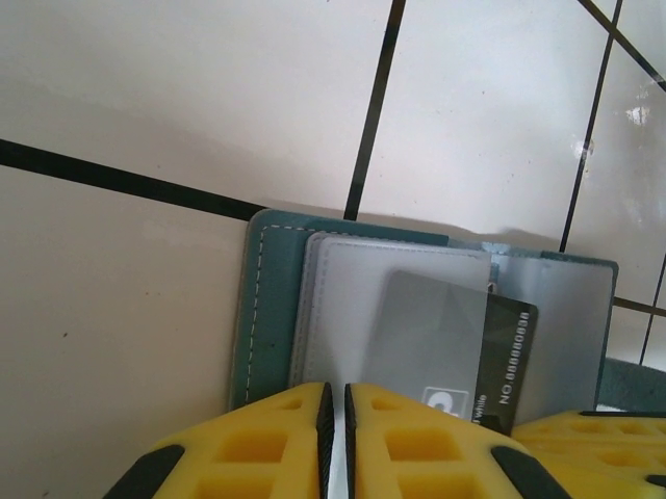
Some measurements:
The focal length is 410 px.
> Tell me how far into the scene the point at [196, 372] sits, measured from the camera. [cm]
Close to 8.6 cm.
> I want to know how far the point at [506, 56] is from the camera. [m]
The camera is 0.125 m from the point at [506, 56].
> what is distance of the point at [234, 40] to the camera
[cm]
It's about 8.1 cm away.
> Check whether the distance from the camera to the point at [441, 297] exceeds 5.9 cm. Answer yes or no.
Yes
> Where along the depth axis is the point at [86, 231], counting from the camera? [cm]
I'd say 7.2 cm.
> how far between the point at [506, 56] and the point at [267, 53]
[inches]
I'd say 3.1 in.
